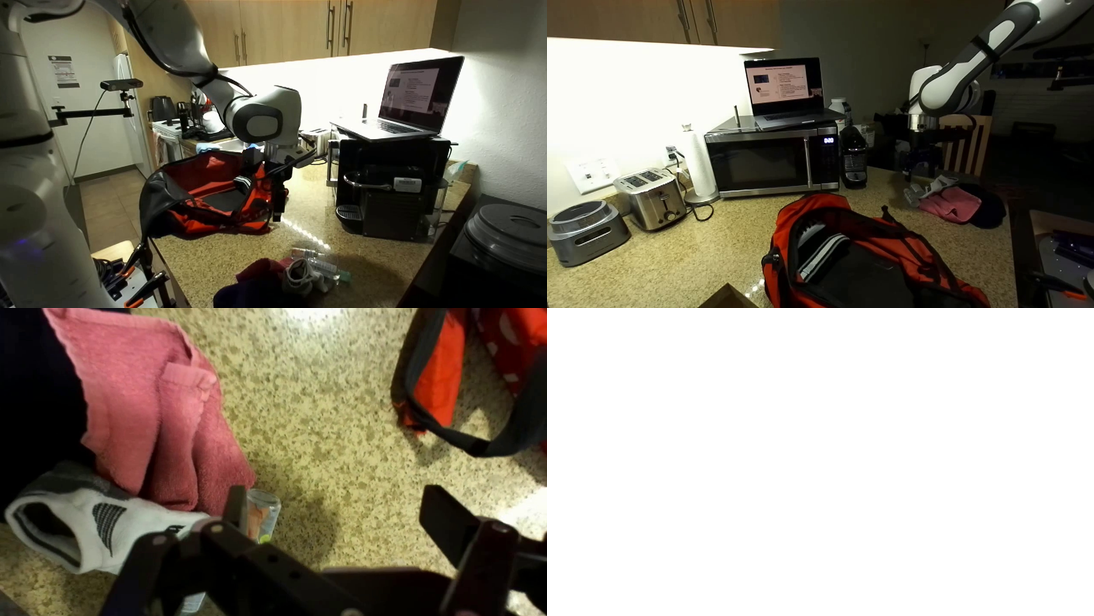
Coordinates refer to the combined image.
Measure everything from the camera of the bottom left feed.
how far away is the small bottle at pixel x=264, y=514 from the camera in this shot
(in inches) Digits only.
10.9

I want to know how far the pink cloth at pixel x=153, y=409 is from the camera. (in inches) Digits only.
9.4

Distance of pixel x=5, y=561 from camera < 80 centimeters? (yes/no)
Yes.

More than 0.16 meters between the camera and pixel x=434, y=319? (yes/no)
Yes.

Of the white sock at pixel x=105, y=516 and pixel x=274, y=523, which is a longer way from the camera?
pixel x=274, y=523

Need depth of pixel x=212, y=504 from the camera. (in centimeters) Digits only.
28.3

